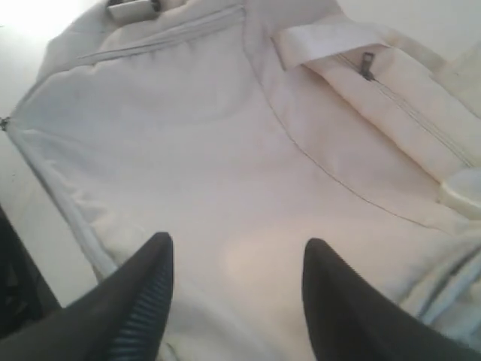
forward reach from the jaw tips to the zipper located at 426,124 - 25 cm.
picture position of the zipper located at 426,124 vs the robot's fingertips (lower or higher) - Higher.
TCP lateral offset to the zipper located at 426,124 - Right 18 cm.
